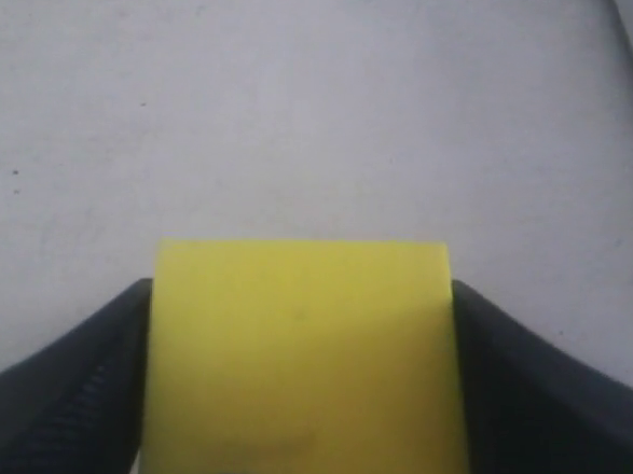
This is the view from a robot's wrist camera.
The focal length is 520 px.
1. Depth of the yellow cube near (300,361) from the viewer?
9.8 cm.
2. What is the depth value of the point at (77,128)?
18.5 cm.
